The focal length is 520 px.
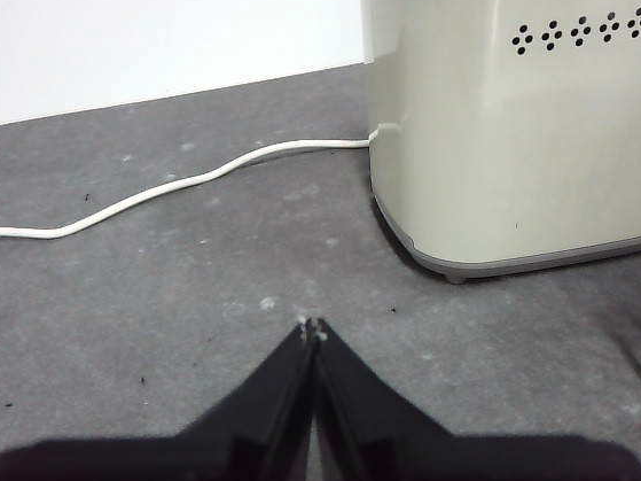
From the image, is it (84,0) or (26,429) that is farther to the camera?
(84,0)

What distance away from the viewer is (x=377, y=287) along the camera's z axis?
1.086ft

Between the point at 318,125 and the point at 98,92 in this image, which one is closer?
the point at 318,125

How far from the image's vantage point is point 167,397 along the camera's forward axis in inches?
10.92

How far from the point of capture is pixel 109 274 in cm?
37.9

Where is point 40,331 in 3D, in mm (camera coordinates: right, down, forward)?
(-180, 58, 335)

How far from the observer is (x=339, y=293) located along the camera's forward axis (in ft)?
1.087

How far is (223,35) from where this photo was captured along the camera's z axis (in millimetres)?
714

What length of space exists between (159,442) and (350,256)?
308 millimetres

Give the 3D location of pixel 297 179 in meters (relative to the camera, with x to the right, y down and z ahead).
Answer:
(-0.021, -0.055, 0.470)

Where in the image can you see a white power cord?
(155, 189)

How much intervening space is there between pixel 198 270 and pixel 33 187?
265 mm

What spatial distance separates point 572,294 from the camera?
1.003 feet

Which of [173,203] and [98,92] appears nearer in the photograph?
[173,203]

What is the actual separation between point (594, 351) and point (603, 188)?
8.5 centimetres

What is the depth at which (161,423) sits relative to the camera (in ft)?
0.869

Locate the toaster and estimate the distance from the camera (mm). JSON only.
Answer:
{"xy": [523, 117], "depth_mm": 248}

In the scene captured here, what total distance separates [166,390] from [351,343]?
0.339ft

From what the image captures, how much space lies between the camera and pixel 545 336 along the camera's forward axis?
0.282m
